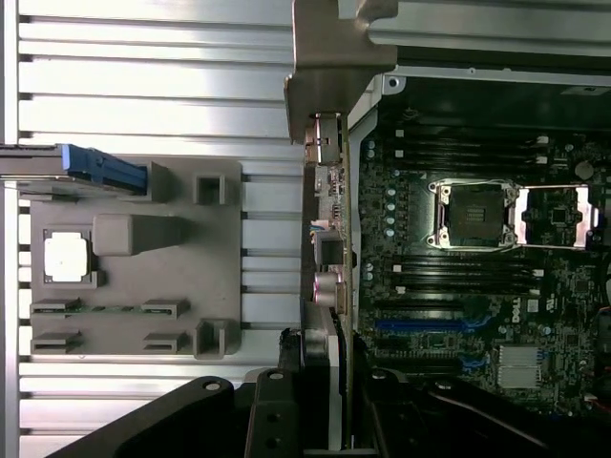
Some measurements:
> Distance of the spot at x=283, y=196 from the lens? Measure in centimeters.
40.4
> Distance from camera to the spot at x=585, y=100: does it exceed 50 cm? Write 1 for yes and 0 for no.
0
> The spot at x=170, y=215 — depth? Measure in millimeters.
396
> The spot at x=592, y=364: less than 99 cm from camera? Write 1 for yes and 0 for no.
1
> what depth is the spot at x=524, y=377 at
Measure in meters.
0.394
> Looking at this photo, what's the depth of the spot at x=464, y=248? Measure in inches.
15.4
